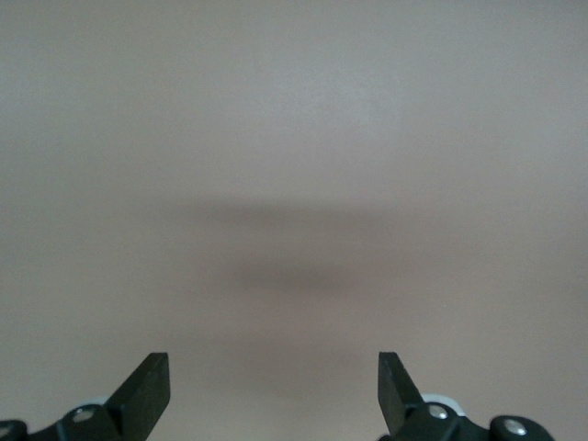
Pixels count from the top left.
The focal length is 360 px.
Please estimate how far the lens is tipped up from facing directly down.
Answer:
roughly 12 degrees
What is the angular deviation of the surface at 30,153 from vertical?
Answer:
roughly 90 degrees
